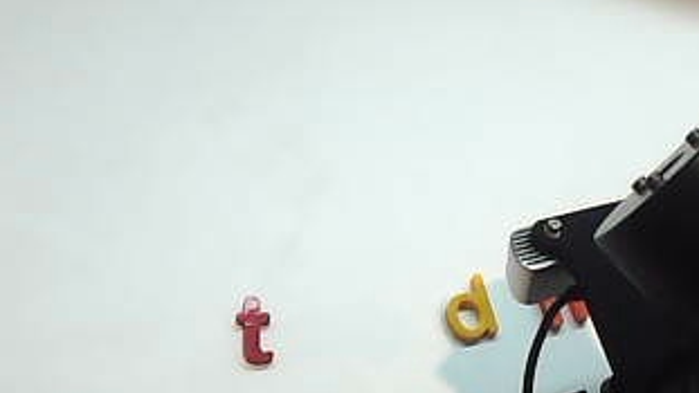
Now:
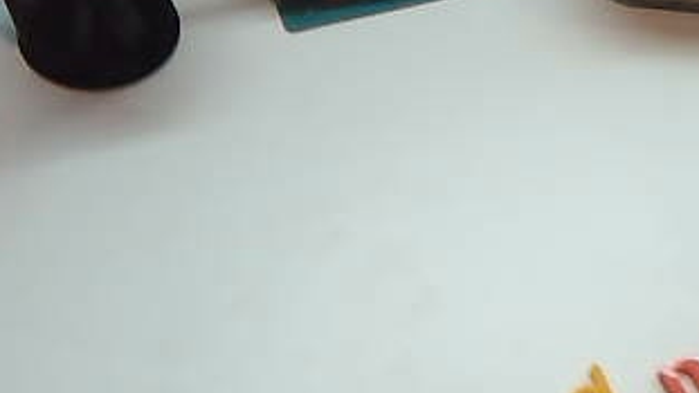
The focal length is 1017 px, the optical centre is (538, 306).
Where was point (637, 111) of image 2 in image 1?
[549, 31]
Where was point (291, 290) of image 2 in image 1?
[176, 157]
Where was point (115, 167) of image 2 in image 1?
[0, 0]
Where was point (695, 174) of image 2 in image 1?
[597, 103]
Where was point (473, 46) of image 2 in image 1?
out of view
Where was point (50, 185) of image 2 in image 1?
out of view
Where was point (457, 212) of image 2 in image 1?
[357, 104]
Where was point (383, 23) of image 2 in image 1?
out of view
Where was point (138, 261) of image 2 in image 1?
[15, 103]
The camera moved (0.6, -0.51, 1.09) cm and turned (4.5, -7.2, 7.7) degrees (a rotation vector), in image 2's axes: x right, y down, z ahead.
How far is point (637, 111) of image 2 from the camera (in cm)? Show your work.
In image 1: (549, 31)
Lens distortion: small
Without the rotation = (549, 31) rotated by (-4.5, 7.2, -7.7) degrees = (645, 106)
Parallax in x = 645 − 637 = 8 px, too small to triangulate
Depth by eye ≈ 58.4 cm
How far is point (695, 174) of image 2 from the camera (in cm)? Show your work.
In image 1: (597, 103)
Lens distortion: small
Without the rotation = (597, 103) rotated by (-4.5, 7.2, -7.7) degrees = (702, 168)
Parallax in x = 702 − 695 = 7 px, too small to triangulate
Depth by eye ≈ 56.5 cm
